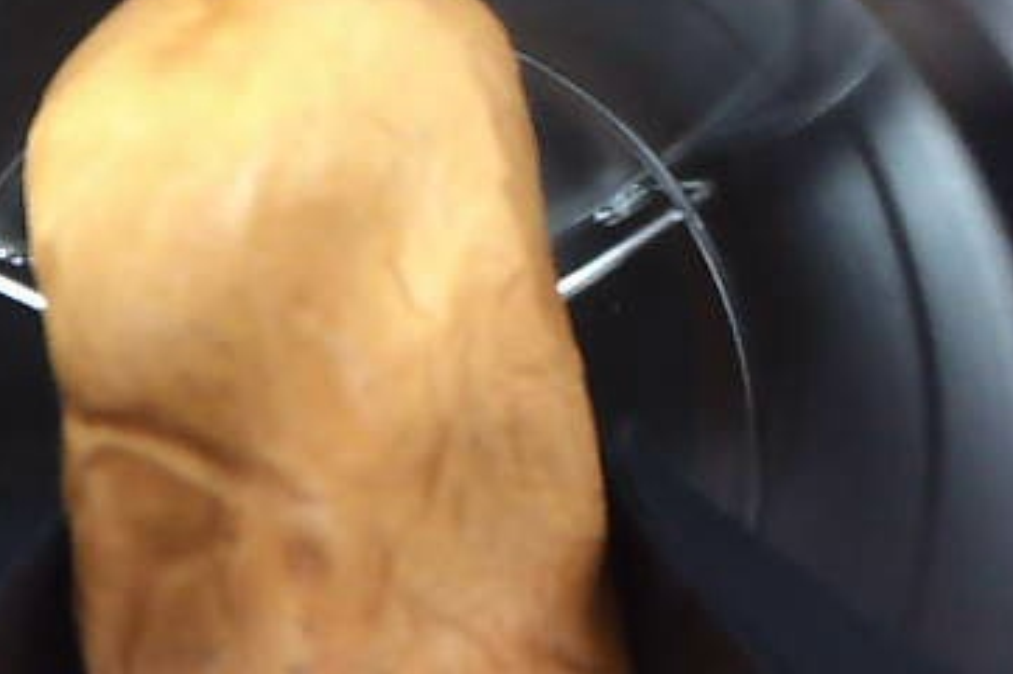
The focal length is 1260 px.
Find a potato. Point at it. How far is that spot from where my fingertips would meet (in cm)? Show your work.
Where the fingertips would meet: at (357, 482), depth: about 12.3 cm
Potato: at (312, 409), depth: about 10.1 cm
Forward = object depth - fingertip depth = 10.1 - 12.3 = -2.2 cm
Right of the fingertips: about -0.4 cm
Down from the fingertips: about -1.1 cm
Straight-line distance = sqrt(forward^2 + right^2 + down^2) = sqrt((-2.2)^2 + (-0.4)^2 + (-1.1)^2) = 2.5 cm
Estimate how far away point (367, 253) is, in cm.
10.4
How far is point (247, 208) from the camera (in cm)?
10.2
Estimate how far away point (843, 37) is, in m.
0.12
